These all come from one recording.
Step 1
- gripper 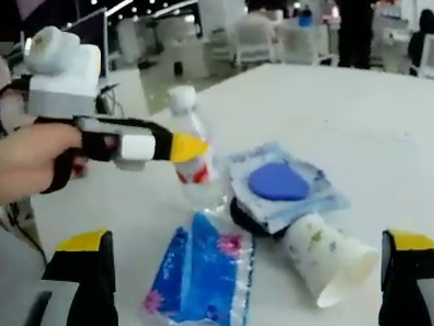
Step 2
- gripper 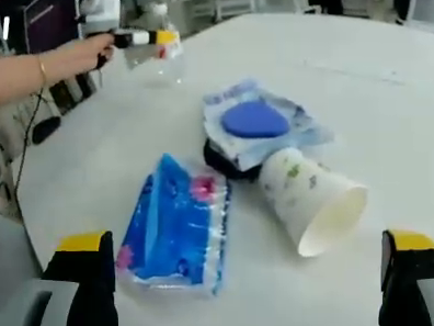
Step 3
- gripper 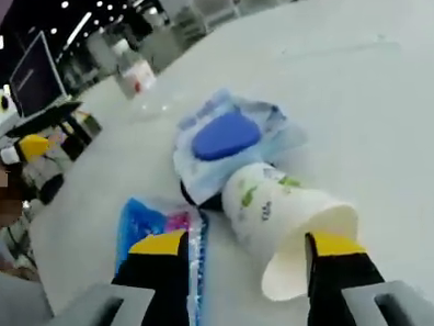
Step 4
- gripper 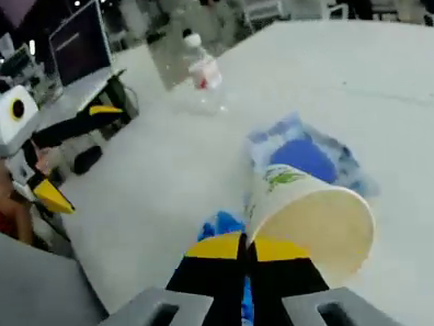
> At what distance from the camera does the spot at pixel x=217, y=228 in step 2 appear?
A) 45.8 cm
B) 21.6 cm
B
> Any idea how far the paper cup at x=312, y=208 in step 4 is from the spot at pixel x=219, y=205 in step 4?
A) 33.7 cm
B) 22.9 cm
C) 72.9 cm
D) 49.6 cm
B
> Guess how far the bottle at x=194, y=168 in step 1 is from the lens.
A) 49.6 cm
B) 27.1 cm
B
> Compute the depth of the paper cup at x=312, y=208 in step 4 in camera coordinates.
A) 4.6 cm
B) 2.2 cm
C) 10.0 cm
C
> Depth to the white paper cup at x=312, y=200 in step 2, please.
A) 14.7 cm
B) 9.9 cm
A
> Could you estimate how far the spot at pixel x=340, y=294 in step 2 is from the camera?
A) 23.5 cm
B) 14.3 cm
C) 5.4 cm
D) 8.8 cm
B
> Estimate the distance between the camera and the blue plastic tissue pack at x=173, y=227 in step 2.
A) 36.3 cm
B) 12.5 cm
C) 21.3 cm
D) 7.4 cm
C
